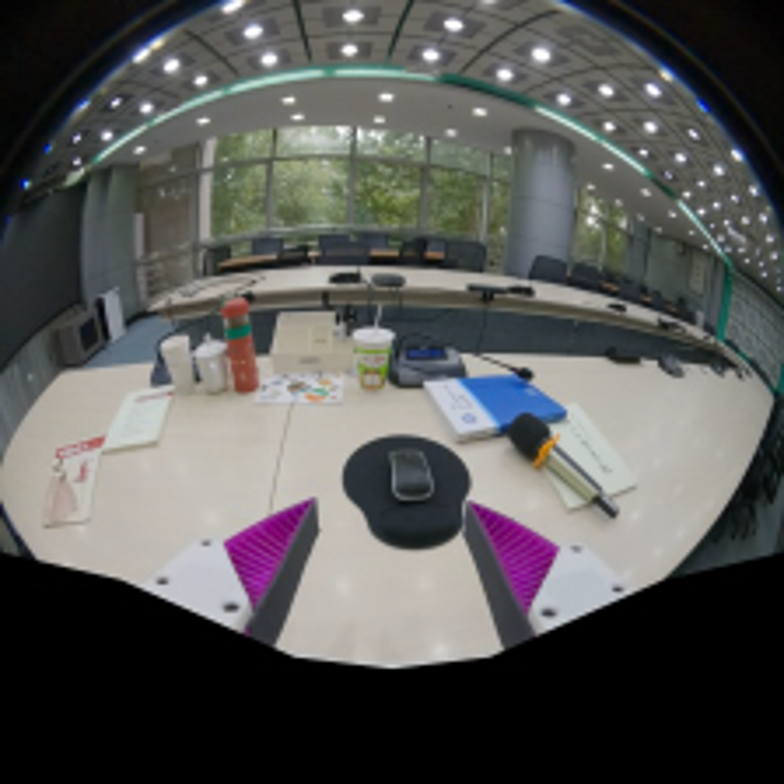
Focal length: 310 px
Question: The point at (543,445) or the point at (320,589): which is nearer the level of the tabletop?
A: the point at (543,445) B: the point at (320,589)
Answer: B: the point at (320,589)

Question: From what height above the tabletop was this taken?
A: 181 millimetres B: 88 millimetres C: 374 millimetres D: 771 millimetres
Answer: C: 374 millimetres

